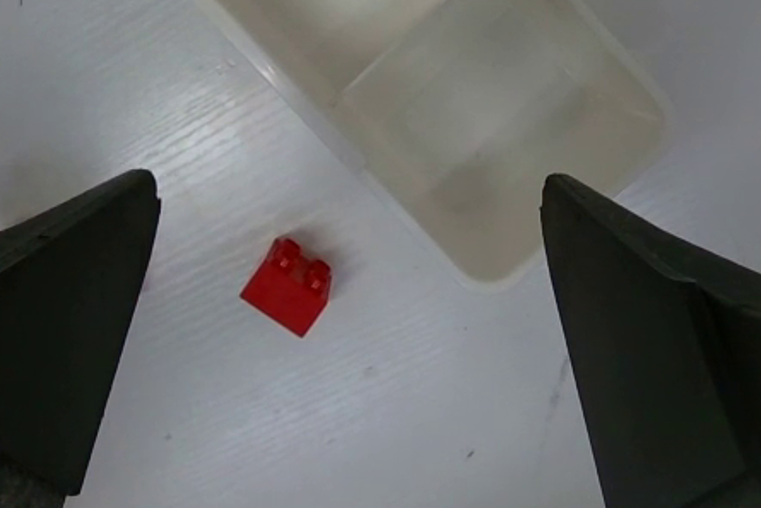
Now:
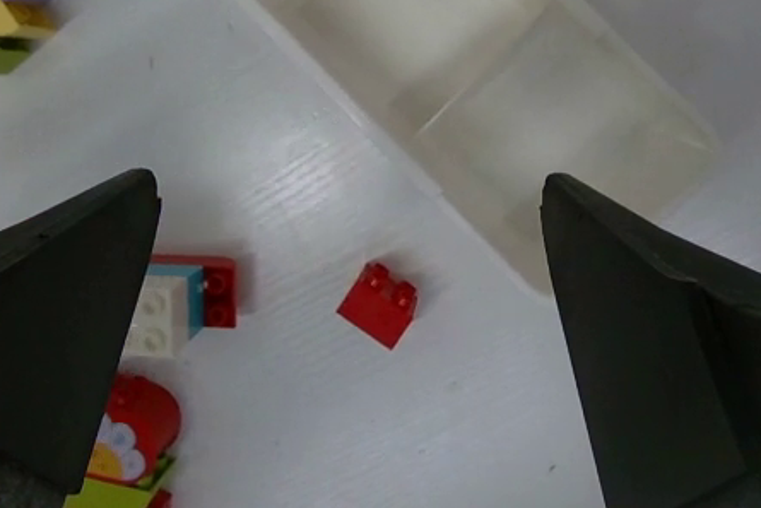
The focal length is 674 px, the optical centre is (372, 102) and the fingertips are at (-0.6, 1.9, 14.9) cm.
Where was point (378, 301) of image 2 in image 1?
[288, 283]
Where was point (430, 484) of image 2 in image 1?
[339, 476]
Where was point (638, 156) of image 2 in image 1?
[581, 127]
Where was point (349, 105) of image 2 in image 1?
[260, 58]
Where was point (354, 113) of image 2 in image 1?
[266, 68]
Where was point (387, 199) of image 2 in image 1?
[299, 166]
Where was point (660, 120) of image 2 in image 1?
[611, 89]
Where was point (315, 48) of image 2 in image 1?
out of view
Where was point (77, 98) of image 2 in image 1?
out of view
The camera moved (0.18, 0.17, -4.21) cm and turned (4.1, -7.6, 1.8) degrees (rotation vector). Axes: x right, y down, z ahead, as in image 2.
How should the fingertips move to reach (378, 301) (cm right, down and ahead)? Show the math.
Same point in image 1: (288, 283)
Lens distortion: small
Without the rotation = (288, 283) rotated by (-4.1, 7.6, -1.8) degrees = (384, 336)
Shift in y = 336 − 301 = 35 px
Pixels from centre = 336 − 102 = 234 px
Depth = (focal length × move down − pixels from centre × move ahead) / shift = (674 × 0.17 − 234 × (-4.21)) / 35 = (114.58 − (-985.14)) / 35 = 1099.72 / 35 = 31.4 cm
Right of the camera = (x − centre x) × depth / focal length = (378 − 372) × 31.4 / 674 = 0.3 cm
Down from the camera = (y − centre y) × depth / focal length = (301 − 102) × 31.4 / 674 = 9.3 cm
From the fingertips = (right, down, depth) − fingertips = (0.3, 9.3, 31.4) − (-0.6, 1.9, 14.9) = (0.9, 7.4, 16.5) cm
Would the fingertips close on that exact spot? no
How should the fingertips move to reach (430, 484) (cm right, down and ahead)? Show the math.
Same point in image 1: (339, 476)
Lens distortion: small
Without the rotation = (339, 476) rotated by (-4.1, 7.6, -1.8) degrees = (442, 543)
Shift in y = 543 − 484 = 59 px
Pixels from centre = 543 − 102 = 441 px
Depth = (focal length × move down − pixels from centre × move ahead) / shift = (674 × 0.17 − 441 × (-4.21)) / 59 = (114.58 − (-1856.61)) / 59 = 1971.19 / 59 = 33.4 cm
Right of the camera ≈ 2.9 cm
Down from the camera ≈ 19.2 cm
From the fingertips = (right, down, depth) − fingertips = (2.9, 19.2, 33.4) − (-0.6, 1.9, 14.9) = (3.5, 17.3, 18.5) cm
Would the fingertips close on that exact spot? no
